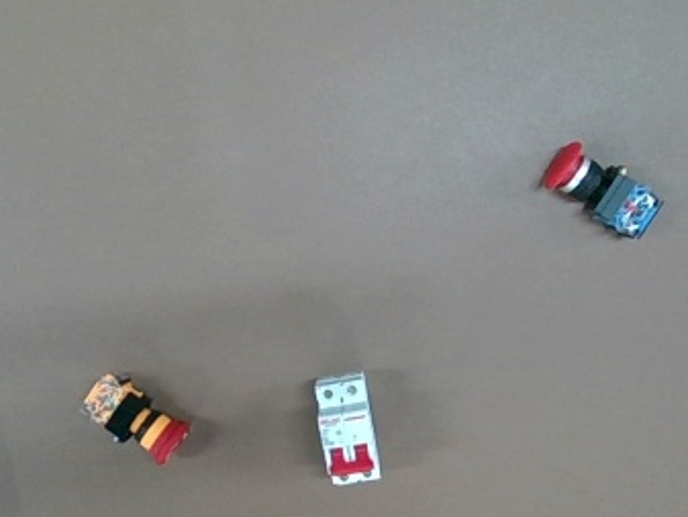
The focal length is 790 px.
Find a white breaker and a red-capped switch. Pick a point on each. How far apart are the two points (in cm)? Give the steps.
White breaker: pixel (348, 432), depth ≈ 55.1 cm
Red-capped switch: pixel (601, 189), depth ≈ 55.4 cm
Gap in the image plane ≈ 24.6 cm
Depth gap = 55.4 − 55.1 = 0.3 cm
Distance = √(gap in the image plane² + depth gap²) = √(24.6² + 0.3²) = 24.6 cm
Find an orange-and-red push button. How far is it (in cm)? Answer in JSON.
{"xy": [135, 417], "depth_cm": 59.5}
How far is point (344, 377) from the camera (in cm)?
61.3
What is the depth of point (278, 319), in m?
0.607
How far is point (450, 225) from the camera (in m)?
0.589
